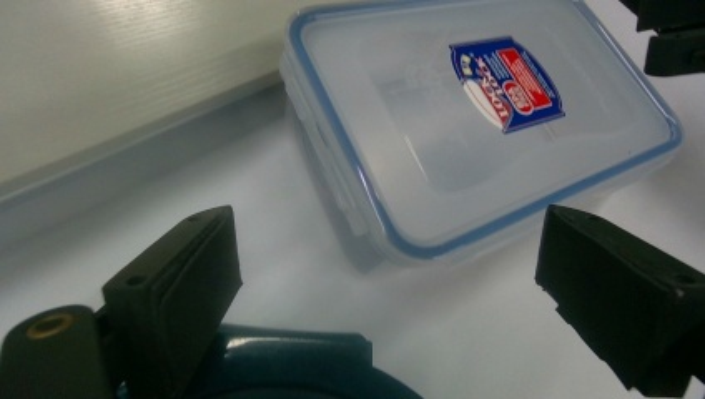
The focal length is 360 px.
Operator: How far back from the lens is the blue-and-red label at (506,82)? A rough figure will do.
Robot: 0.17 metres
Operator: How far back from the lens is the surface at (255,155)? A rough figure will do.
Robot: 0.20 metres
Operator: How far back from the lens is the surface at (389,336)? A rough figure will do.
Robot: 0.18 metres
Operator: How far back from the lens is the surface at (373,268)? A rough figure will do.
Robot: 0.19 metres
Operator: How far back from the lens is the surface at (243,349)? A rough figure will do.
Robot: 0.08 metres
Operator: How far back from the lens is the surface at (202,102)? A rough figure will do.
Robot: 0.19 metres
